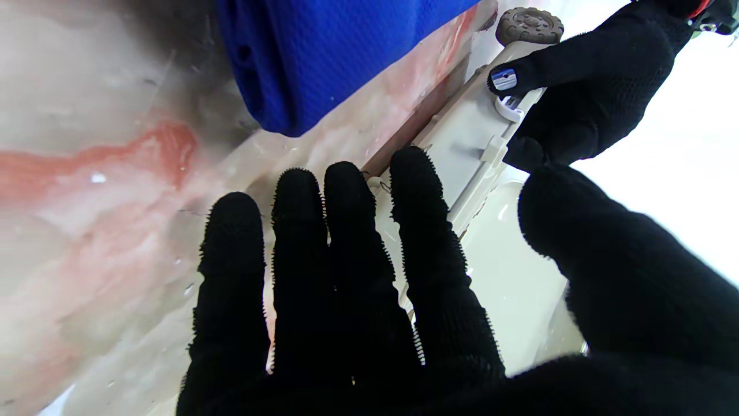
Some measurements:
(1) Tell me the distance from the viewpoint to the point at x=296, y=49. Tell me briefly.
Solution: 6.7 cm.
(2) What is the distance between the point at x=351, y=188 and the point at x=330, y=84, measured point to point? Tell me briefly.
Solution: 3.8 cm
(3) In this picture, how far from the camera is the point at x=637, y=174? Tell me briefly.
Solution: About 50.0 cm from the camera.
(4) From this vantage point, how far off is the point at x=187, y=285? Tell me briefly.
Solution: It's about 13.9 cm away.
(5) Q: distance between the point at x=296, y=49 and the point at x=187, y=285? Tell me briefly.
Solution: My estimate is 11.9 cm.
